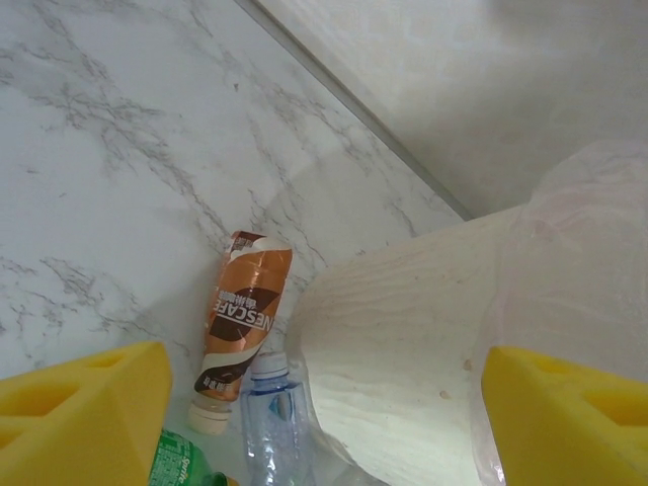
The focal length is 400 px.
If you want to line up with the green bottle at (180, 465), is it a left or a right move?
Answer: Confirmed: left.
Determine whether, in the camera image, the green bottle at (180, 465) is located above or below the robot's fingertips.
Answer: In the camera image, the green bottle at (180, 465) is below the robot's fingertips.
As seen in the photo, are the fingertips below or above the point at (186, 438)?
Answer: In the photo, the fingertips are above the point at (186, 438).
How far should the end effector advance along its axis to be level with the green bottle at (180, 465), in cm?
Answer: Still 8.6 centimeters.
